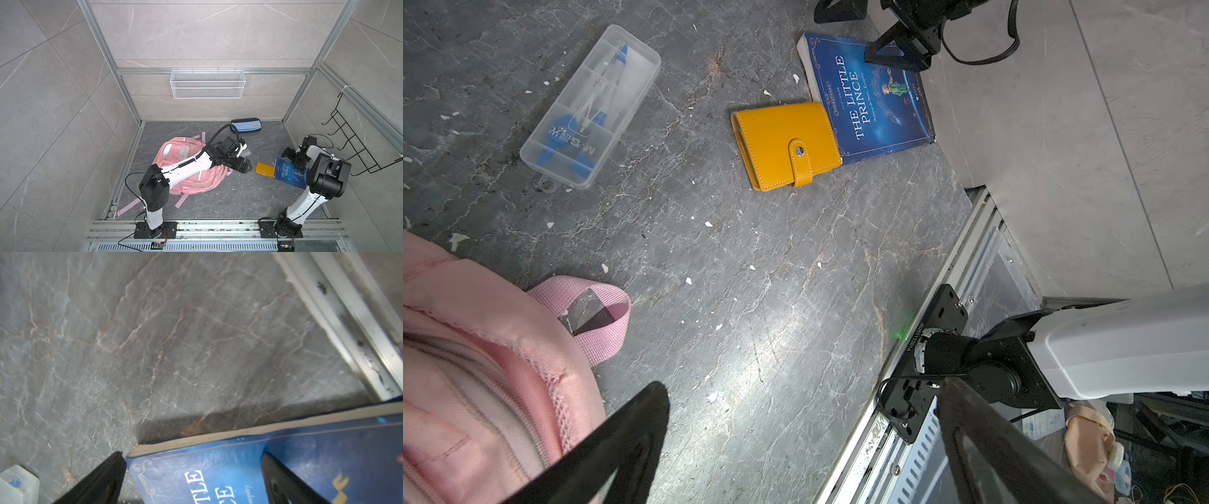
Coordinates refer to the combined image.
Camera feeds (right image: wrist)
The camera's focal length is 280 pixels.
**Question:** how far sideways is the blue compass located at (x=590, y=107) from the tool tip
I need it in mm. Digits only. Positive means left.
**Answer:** +158

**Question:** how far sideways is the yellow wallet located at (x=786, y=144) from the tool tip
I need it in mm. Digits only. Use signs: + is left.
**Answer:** +16

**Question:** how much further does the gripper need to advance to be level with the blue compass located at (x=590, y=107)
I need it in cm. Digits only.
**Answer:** 17.0

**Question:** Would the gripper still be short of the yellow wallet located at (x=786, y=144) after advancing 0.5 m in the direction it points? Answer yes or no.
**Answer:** no

